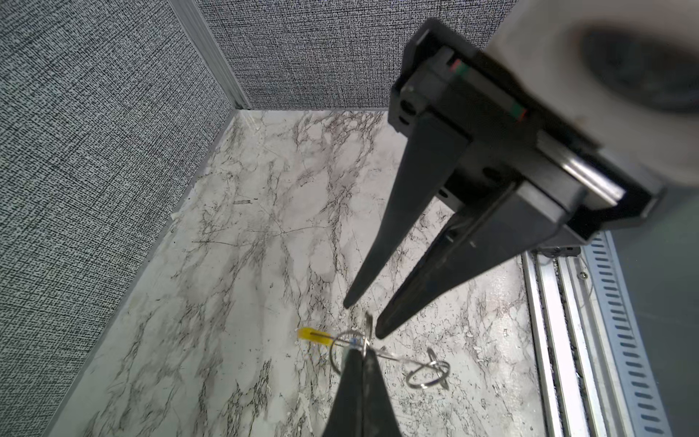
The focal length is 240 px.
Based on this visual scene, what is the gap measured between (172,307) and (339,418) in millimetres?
518

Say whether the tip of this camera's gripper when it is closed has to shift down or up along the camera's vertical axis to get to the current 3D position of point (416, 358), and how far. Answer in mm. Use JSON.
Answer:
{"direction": "down", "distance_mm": 132}

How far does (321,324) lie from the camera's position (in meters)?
0.40

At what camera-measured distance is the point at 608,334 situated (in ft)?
1.12

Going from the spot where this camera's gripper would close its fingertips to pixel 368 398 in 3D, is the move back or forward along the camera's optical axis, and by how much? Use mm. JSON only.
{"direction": "back", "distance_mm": 26}

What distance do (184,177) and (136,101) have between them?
0.537 feet

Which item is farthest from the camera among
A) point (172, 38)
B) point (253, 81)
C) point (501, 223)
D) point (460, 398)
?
point (253, 81)

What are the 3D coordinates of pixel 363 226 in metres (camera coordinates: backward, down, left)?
(-0.473, 0.003, -0.008)

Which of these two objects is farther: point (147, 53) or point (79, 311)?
point (147, 53)

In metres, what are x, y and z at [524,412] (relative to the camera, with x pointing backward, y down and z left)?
(-0.315, 0.226, -0.212)

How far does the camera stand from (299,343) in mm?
389

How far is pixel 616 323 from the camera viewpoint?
1.137 ft

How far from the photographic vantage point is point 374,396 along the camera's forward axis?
6.9 centimetres

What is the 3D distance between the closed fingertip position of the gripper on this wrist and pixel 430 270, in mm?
45

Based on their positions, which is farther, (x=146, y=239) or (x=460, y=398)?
(x=146, y=239)

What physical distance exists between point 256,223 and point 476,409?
0.47 metres

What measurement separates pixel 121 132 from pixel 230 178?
20.1 cm

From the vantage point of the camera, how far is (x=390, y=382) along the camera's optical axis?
34.9 centimetres

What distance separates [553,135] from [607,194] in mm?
26

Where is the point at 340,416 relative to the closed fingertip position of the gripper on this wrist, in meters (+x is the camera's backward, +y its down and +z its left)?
(0.028, -0.003, 0.004)

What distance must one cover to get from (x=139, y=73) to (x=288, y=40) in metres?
0.32

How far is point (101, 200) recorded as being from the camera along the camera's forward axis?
1.493ft

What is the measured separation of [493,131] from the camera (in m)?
0.08

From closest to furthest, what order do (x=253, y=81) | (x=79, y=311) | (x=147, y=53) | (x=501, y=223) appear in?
(x=501, y=223) < (x=79, y=311) < (x=147, y=53) < (x=253, y=81)

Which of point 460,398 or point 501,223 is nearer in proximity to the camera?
point 501,223

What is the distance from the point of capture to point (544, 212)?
7.9 cm

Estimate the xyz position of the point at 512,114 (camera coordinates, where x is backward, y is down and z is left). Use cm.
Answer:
(-8.2, -3.5, -5.1)
